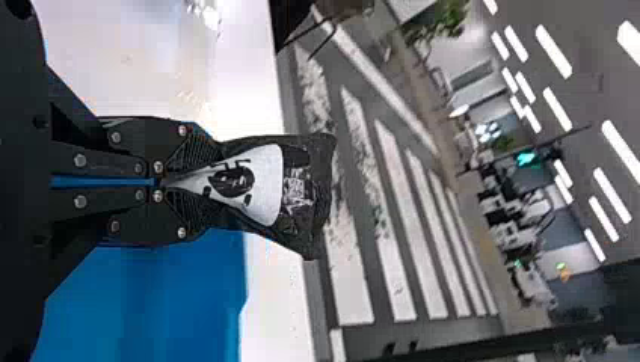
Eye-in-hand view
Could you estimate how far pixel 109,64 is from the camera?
34.4 cm.
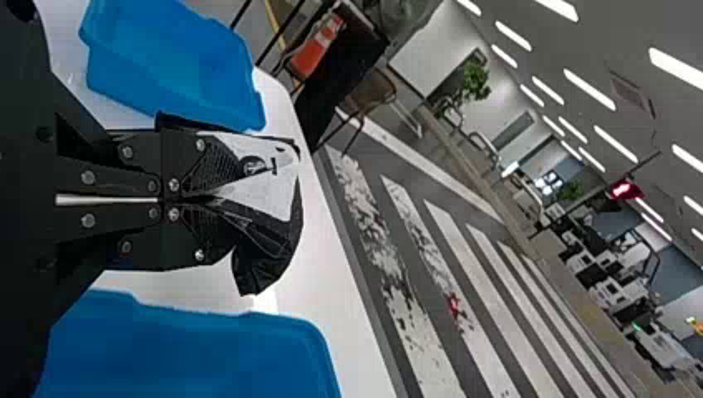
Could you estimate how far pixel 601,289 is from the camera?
753.1 cm.
